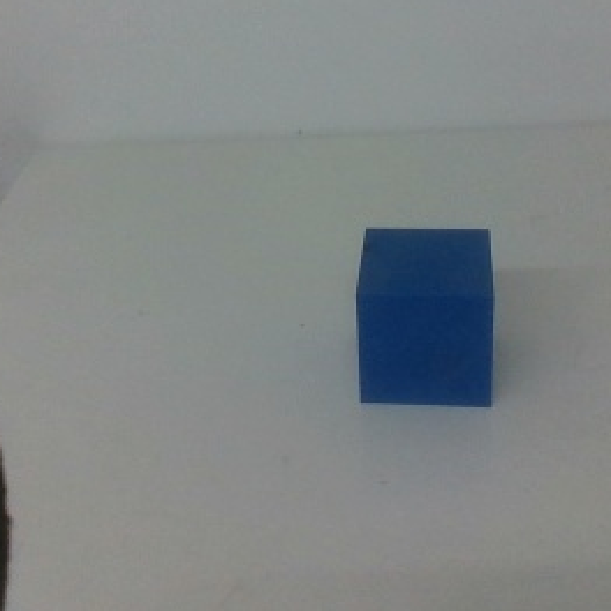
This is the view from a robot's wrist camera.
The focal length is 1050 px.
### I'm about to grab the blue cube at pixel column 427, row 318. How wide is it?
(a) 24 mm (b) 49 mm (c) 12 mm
(b) 49 mm

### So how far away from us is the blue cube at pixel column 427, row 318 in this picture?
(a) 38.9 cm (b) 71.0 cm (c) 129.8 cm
(a) 38.9 cm

